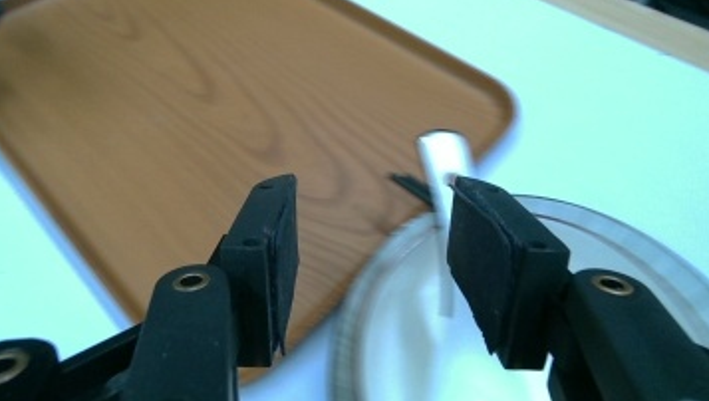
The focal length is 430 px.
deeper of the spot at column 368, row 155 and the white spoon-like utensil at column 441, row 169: The spot at column 368, row 155.
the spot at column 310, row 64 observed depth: 318 millimeters.
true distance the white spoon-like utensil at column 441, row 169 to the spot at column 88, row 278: 191 millimeters.
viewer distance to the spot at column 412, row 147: 277 millimeters.
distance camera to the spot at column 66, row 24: 340 millimeters.
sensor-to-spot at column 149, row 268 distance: 226 millimeters.
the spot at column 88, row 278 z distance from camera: 222 millimeters.
